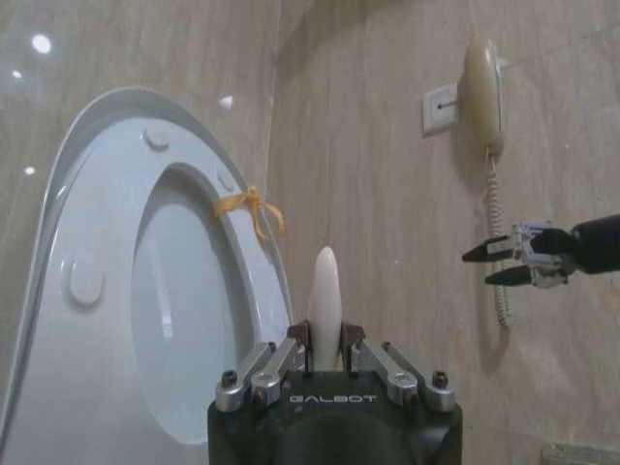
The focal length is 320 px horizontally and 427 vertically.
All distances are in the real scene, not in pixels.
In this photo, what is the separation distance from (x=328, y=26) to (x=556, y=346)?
0.995 meters

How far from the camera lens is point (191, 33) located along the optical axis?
35.84 inches

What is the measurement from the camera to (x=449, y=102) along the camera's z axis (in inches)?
32.13

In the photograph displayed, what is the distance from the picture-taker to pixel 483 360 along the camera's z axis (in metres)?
0.650

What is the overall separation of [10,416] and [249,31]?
110.7cm

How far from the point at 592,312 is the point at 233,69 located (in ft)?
3.468

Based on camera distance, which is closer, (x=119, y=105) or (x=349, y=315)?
(x=119, y=105)

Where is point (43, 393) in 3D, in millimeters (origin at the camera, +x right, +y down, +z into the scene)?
(-236, 104, 273)

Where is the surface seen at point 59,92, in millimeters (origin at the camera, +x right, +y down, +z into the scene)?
(-494, -209, 607)

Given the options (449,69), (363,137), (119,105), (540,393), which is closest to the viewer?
(119,105)

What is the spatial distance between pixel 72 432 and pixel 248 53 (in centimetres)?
104.4

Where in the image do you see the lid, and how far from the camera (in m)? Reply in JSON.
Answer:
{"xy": [107, 292], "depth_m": 0.330}

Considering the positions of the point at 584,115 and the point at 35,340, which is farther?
the point at 584,115

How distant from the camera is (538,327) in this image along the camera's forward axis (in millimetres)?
612

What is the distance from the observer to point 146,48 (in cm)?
76.9

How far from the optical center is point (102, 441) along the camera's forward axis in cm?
30.7

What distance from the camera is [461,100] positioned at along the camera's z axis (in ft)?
2.608

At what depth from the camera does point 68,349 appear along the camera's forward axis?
0.953ft
